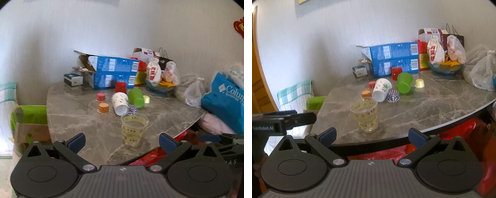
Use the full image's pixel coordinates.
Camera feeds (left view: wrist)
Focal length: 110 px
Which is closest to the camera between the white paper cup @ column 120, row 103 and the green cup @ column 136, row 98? The white paper cup is closest.
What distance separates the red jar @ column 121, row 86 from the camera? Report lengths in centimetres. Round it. About 63 cm from the camera.
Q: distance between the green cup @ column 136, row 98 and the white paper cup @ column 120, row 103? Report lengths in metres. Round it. I get 0.10 m.
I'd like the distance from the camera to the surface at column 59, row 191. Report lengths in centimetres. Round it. Close to 4 cm.
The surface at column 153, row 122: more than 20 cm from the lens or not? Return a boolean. true
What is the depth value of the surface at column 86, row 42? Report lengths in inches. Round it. The surface at column 86, row 42 sits about 29 in away.
